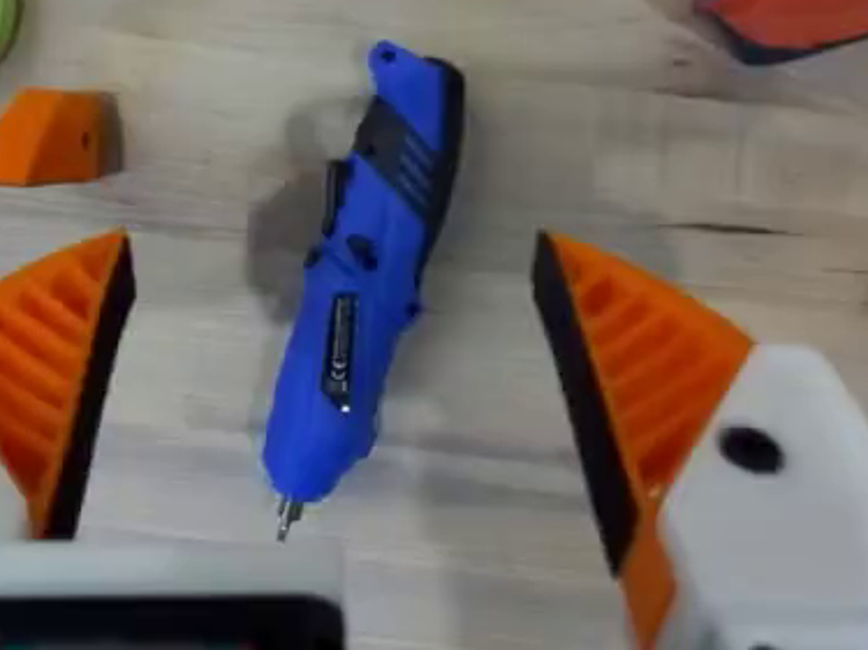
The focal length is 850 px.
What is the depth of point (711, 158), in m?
0.388
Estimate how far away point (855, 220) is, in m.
0.389
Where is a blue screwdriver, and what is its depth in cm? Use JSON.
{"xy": [392, 183], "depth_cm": 35.6}
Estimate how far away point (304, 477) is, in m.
0.365
